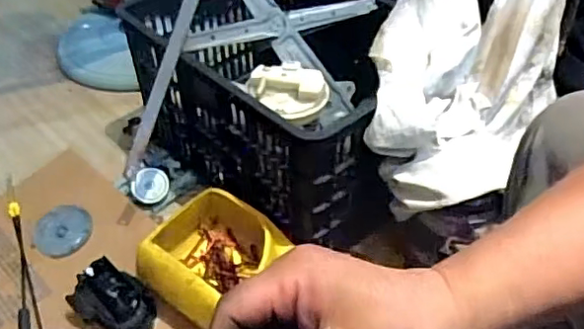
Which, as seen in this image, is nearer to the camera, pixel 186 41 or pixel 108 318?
pixel 108 318

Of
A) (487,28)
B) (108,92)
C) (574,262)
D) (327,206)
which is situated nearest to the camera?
(574,262)

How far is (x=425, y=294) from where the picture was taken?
282mm

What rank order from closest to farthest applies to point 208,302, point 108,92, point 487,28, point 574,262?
point 574,262 → point 208,302 → point 487,28 → point 108,92

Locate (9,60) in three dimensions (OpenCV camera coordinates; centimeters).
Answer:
(-69.9, -25.6, 139.0)

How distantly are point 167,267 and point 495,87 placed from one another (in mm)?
607

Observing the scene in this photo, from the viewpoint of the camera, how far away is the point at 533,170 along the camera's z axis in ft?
1.482

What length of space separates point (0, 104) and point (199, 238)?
65.0 centimetres

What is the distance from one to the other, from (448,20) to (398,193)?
29.3 cm

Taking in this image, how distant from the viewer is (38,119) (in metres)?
1.221

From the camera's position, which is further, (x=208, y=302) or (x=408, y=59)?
(x=408, y=59)

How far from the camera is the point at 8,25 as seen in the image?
1540 mm

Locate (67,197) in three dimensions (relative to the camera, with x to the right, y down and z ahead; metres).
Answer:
(-0.395, 0.058, 1.001)

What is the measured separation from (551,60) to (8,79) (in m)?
1.159

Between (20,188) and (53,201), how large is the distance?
0.259 feet

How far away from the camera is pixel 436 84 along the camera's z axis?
836mm

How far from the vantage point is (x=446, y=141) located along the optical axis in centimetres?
81.8

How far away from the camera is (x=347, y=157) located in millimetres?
803

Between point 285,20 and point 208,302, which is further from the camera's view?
point 285,20

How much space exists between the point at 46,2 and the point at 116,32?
0.363 meters

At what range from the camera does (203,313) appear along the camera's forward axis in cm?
75.8

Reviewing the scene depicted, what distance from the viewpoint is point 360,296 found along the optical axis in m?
0.270

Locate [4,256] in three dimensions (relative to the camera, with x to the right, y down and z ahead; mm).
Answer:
(-475, 152, 933)
